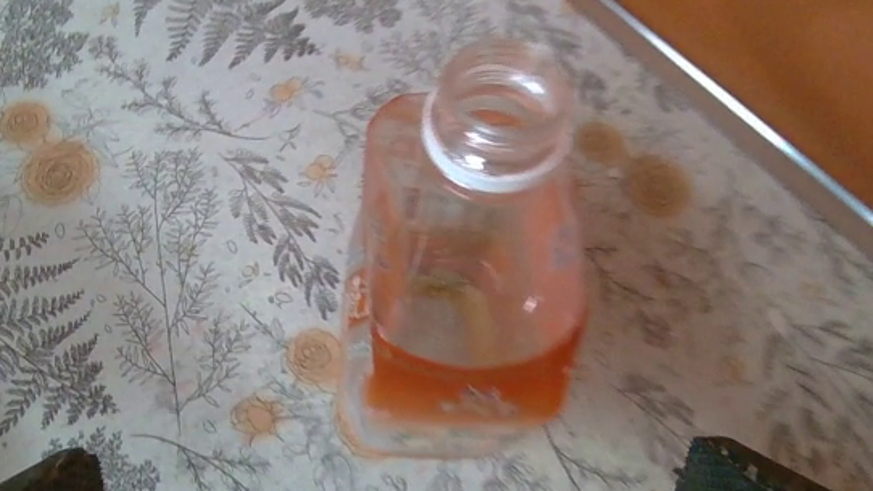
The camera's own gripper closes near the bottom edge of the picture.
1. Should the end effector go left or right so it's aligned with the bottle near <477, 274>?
right
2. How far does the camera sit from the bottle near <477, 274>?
14.5 cm
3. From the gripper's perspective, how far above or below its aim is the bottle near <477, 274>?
up by 0.4 cm
